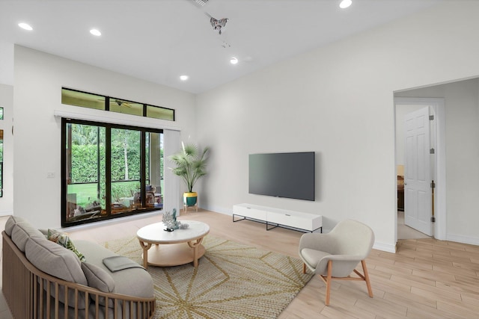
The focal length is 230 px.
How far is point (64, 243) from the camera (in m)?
1.979
